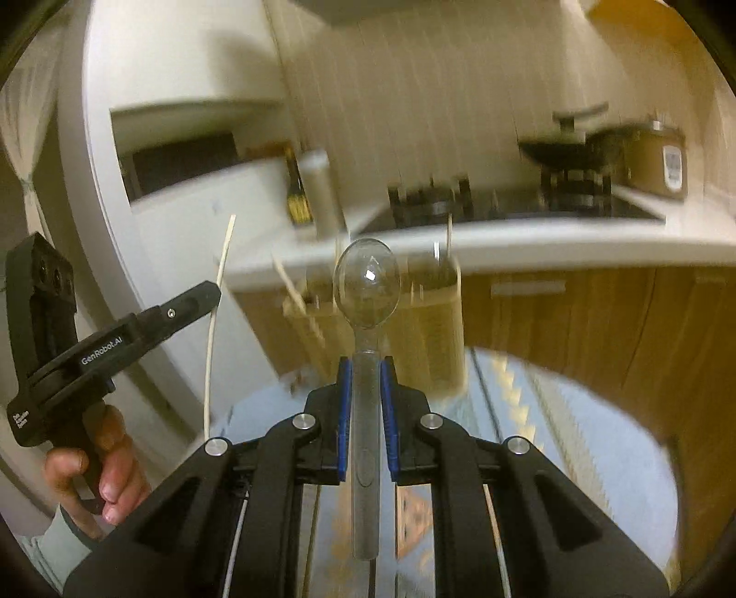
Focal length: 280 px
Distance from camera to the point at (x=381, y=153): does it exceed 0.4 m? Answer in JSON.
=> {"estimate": true}
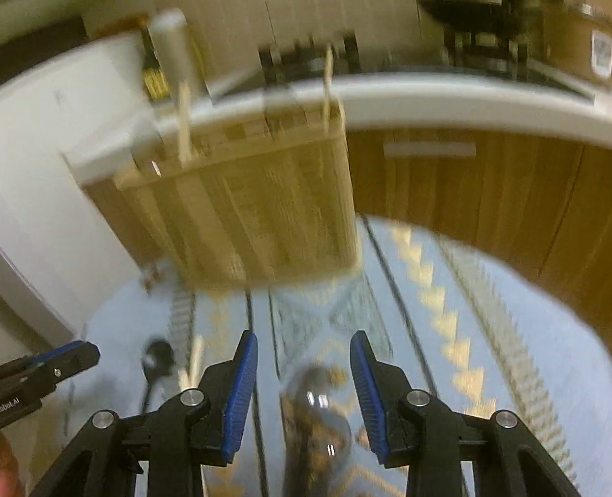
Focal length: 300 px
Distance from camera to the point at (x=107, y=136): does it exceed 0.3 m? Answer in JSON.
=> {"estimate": true}
